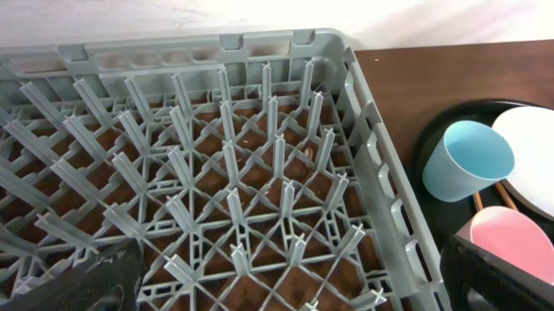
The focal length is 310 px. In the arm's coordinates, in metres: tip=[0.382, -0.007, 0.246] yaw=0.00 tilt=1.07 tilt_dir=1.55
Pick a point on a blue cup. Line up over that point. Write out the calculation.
Blue cup: pixel (468, 160)
Where the gripper would land: below the image
Offset right in the image ≈ 0.222 m
Offset up in the image ≈ 0.173 m
Image right, in the arm's axes = (cos(yaw), sin(yaw)) = (cos(0.00), sin(0.00)) = (1.000, 0.000)
Image up, in the arm's axes = (-sin(yaw), cos(yaw)) = (0.000, 1.000)
Move = offset right × image right + offset up × image up = 0.222 × (1.000, 0.000) + 0.173 × (0.000, 1.000) = (0.222, 0.173) m
Target = tip + move = (0.382, -0.007) + (0.222, 0.173) = (0.604, 0.166) m
Length of the move = √(0.222² + 0.173²) = 0.281 m
Lined up before the move (within 0.02 m)? 0.281 ≥ 0.02, so no
